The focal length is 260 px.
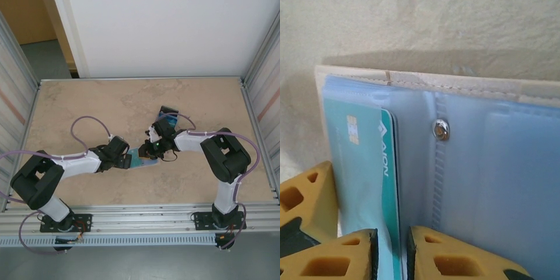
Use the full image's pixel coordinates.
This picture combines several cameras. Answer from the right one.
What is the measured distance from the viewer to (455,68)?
0.270 ft

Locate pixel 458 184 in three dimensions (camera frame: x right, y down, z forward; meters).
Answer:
(0.012, 0.014, 0.084)

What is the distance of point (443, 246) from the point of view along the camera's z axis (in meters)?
0.075

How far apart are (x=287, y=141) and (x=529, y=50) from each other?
0.172m

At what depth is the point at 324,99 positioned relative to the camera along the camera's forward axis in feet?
0.369

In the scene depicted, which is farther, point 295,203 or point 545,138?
point 295,203

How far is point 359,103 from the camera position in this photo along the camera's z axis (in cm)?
9.4

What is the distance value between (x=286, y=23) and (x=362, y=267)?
141 mm

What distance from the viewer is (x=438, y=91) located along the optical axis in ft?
0.273

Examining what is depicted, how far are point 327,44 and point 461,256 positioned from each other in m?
0.108

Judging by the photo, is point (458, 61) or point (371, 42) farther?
point (371, 42)

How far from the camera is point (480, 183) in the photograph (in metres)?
0.079

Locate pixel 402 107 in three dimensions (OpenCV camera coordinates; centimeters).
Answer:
(-0.6, -1.0, 8.5)

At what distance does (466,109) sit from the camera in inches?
3.03

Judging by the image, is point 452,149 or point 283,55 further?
point 283,55

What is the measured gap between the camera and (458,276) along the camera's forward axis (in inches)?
2.42

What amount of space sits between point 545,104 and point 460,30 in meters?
0.031
